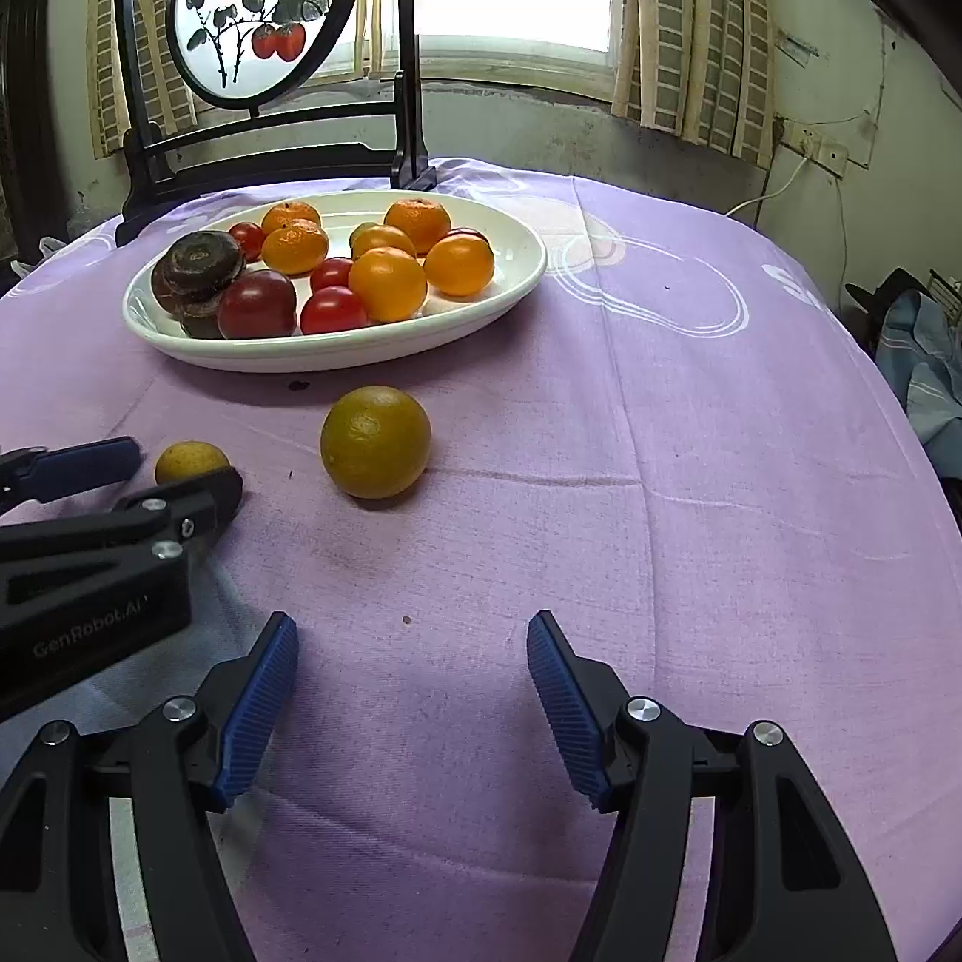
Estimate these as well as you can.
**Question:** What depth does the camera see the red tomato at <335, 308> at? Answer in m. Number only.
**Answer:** 0.186

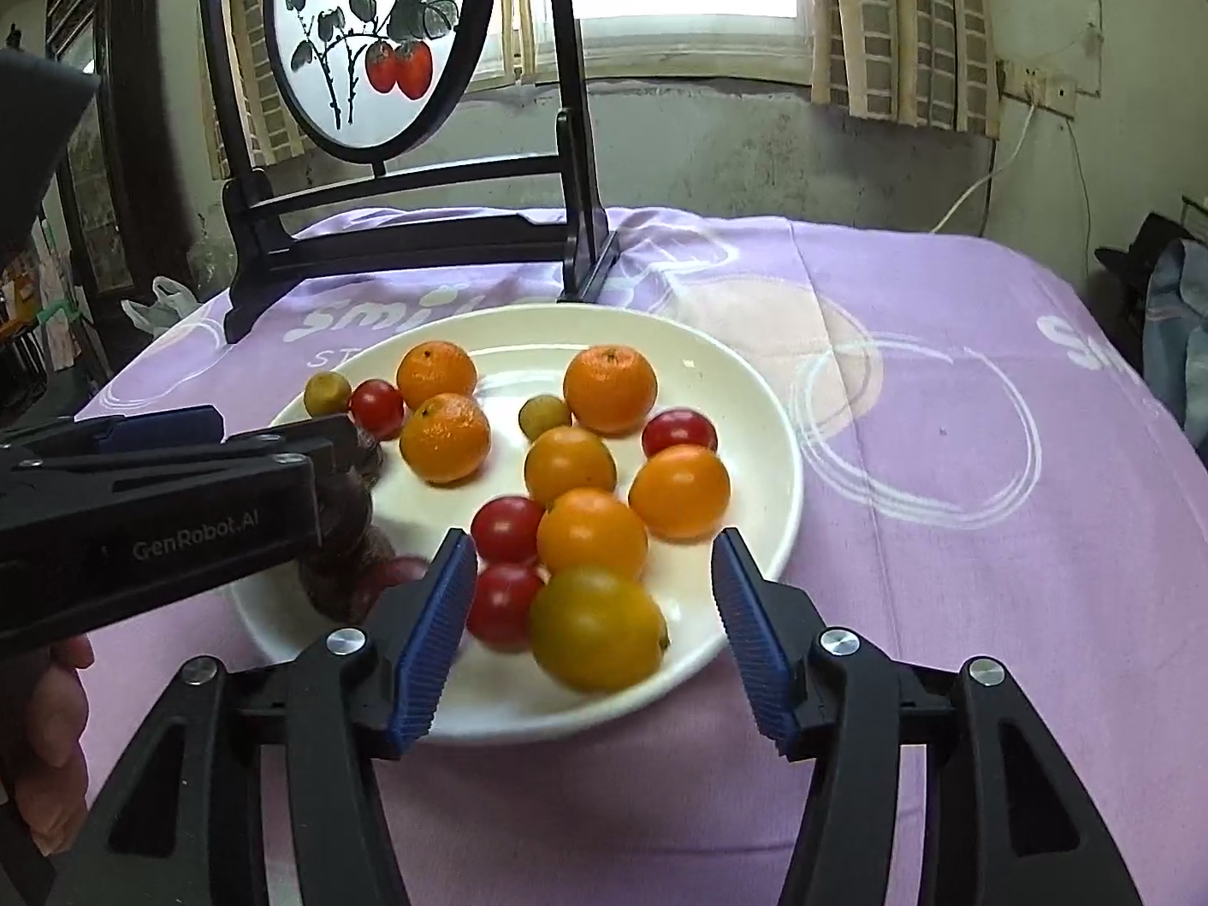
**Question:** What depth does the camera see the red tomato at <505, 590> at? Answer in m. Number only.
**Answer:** 0.159

